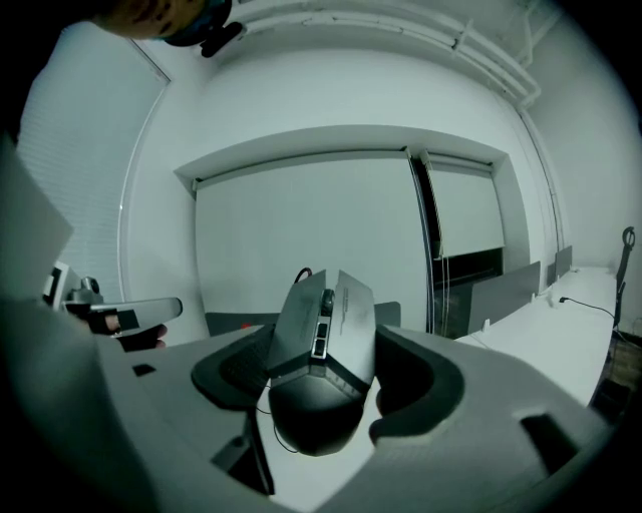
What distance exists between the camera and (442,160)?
2.231 feet

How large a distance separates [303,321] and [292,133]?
0.745 m

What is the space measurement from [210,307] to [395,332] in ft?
3.117

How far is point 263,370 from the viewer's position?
0.268ft

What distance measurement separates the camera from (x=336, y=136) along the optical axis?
0.600 meters

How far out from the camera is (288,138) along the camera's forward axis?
0.585 meters

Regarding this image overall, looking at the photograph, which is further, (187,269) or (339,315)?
(187,269)

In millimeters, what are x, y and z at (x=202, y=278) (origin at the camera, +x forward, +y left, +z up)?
(709, 668, -141)

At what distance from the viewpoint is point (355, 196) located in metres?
0.675

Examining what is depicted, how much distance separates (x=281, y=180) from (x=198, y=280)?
73.8 cm

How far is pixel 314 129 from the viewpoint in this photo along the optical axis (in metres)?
0.551

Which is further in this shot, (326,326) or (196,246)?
(196,246)

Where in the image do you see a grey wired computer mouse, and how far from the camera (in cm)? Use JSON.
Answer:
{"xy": [323, 356], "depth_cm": 7.9}

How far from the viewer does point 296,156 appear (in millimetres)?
699

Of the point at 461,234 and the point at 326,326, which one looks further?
the point at 461,234

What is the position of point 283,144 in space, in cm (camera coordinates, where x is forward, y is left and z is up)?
(61.6, 18.3, 51.2)

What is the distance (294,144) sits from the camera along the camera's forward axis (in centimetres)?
62.7

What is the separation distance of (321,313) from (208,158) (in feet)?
3.008
